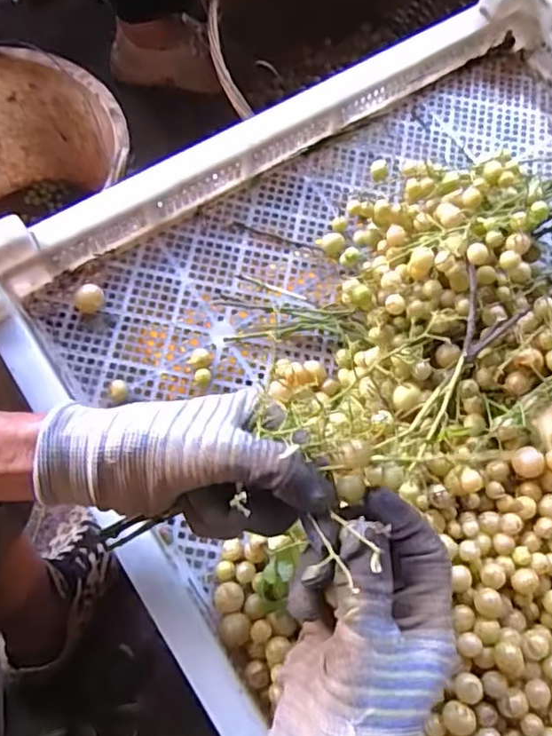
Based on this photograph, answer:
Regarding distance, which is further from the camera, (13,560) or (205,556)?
(13,560)

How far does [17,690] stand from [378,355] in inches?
21.84

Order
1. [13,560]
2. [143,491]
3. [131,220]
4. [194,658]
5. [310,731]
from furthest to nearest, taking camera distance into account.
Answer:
[13,560] > [131,220] > [194,658] > [143,491] > [310,731]

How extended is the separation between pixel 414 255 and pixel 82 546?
485 mm

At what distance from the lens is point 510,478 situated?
1.410 ft

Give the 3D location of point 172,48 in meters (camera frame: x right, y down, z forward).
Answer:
(-0.171, -0.526, 0.979)

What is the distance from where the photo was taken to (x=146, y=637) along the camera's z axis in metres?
0.693

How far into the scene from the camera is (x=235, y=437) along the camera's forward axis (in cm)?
28.1

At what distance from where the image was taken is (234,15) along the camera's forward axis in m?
1.029

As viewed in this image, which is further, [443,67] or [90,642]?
[90,642]

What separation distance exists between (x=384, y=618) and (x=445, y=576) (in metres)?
0.044

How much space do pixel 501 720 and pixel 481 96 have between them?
539mm

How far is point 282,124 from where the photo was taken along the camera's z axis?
513 mm

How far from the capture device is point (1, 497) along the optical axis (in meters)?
0.315

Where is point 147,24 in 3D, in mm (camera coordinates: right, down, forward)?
(-205, -548, 949)

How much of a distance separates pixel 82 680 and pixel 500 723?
48.6cm

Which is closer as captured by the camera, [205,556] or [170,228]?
[205,556]

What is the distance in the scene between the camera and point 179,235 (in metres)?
0.511

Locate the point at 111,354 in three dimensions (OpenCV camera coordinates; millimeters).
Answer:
(-130, -10, 467)

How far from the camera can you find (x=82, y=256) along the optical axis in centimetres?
48.7

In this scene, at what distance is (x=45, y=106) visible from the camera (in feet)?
2.652

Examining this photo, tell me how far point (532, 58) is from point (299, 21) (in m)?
0.570

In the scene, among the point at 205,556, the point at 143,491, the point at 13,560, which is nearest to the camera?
the point at 143,491
